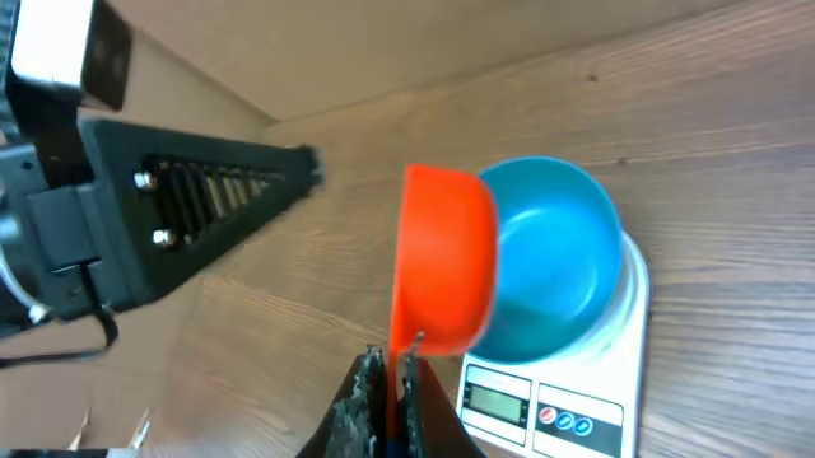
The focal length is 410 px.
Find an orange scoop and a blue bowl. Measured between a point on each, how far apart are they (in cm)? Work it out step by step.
Orange scoop: pixel (448, 222), depth ≈ 10.8 cm
Blue bowl: pixel (558, 220), depth ≈ 36.9 cm
Gap in the image plane ≈ 12.6 cm
Depth gap = 36.9 - 10.8 = 26.1 cm
Straight-line distance = sqrt(gap in the image plane^2 + depth gap^2) = sqrt(12.6^2 + 26.1^2) = 29.0 cm
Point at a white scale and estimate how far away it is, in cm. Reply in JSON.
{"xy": [550, 407], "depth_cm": 33.9}
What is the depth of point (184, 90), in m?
0.861
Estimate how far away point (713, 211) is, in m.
0.331
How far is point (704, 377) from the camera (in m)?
0.297
